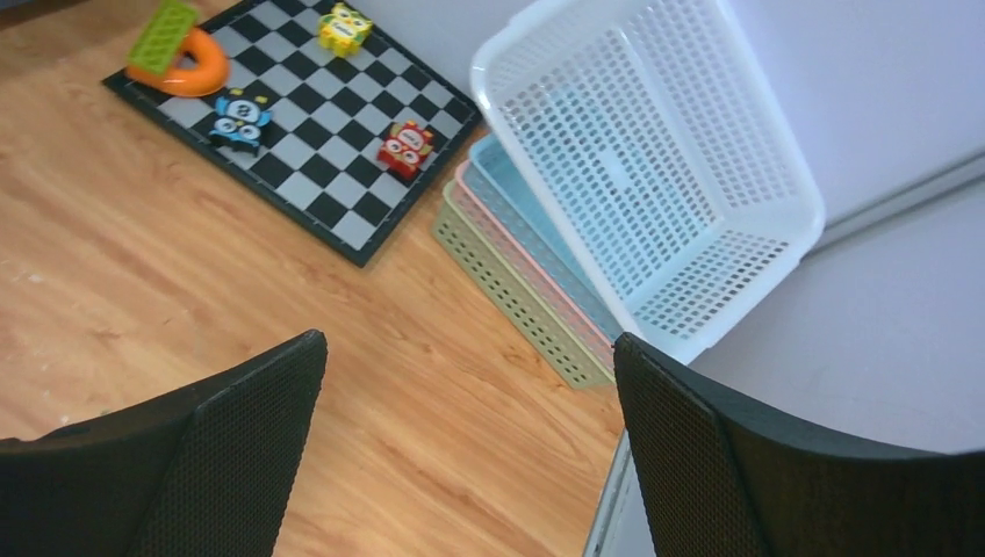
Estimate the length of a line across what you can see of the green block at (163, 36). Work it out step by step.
Actual size ~ 3.6 cm
Edge pixels: (147, 27), (179, 46)
Apparent size = sqrt((179 - 147)**2 + (46 - 27)**2) = 37 px
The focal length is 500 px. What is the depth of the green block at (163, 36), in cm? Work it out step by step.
Distance = focal length * actual size / apparent size = 500 * 3.6 / 37 = 48.6 cm
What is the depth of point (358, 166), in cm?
58.5
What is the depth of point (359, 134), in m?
0.60
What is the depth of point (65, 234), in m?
0.45
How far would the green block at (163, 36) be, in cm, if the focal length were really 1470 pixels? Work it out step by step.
Distance = focal length * actual size / apparent size = 1470 * 3.6 / 37 = 143.0 cm
